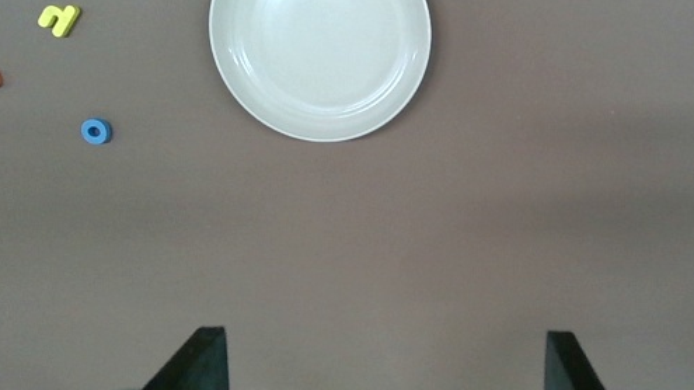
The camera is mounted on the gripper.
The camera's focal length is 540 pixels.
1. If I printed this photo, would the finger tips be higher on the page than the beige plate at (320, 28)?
No.
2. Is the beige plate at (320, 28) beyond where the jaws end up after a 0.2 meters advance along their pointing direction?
Yes.
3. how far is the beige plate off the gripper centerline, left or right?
Left by 0.085 meters.
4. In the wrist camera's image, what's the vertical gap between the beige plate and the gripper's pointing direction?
Up by 0.128 meters.
